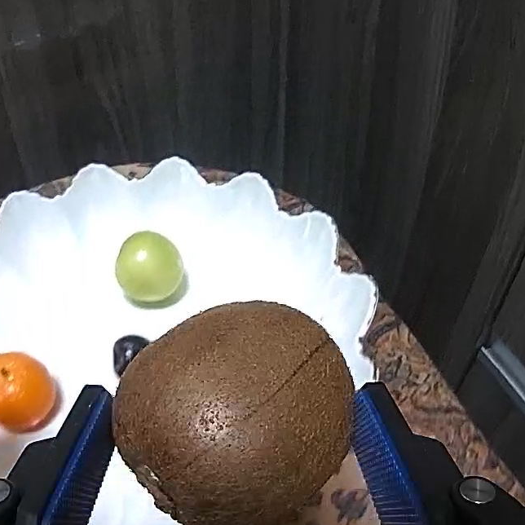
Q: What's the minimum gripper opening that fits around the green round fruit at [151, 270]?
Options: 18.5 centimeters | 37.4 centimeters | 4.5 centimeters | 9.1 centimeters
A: 4.5 centimeters
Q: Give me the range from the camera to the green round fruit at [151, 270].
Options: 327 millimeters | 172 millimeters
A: 327 millimeters
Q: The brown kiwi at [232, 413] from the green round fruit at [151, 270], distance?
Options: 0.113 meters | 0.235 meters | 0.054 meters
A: 0.235 meters
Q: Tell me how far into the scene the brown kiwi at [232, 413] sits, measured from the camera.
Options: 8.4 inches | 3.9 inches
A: 3.9 inches
